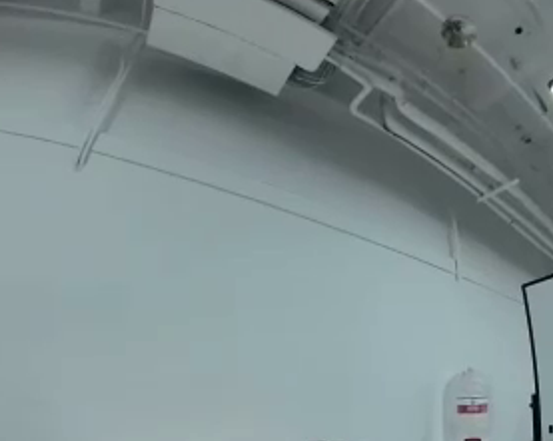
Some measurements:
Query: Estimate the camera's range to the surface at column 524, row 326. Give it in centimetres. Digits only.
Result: 220.6
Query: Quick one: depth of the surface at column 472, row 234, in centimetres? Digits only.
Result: 238.8
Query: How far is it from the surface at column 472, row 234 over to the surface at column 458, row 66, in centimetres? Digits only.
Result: 143.0
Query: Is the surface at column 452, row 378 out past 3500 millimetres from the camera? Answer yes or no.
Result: No.
